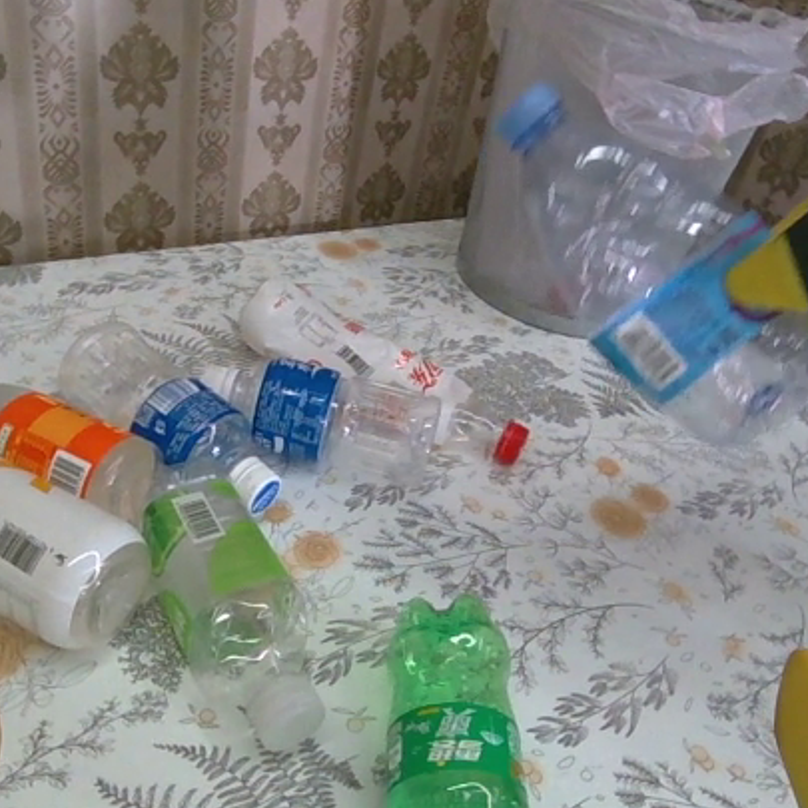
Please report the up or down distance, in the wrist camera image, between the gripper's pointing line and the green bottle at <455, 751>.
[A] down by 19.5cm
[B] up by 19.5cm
[A]

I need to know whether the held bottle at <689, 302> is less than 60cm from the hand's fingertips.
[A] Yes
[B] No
[A]

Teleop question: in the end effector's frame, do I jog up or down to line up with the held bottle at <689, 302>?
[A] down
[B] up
[A]

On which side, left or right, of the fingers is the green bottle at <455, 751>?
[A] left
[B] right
[B]

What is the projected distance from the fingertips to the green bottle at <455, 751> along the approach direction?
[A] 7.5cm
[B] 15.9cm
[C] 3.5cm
[B]

